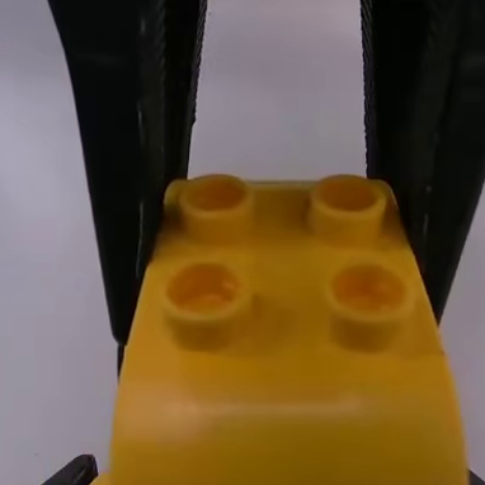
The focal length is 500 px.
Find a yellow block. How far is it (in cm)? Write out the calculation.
Location: (290, 460)
Endpoints: (119, 387), (452, 387)
Apparent size = 452 - 119 = 333 px
Physical size ~ 3.2 cm
Depth = focal length * physical size / apparent size = 500 * 3.2 / 333 = 4.8 cm
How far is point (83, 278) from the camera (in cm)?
14.5
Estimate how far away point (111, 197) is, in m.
0.058
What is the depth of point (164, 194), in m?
0.063
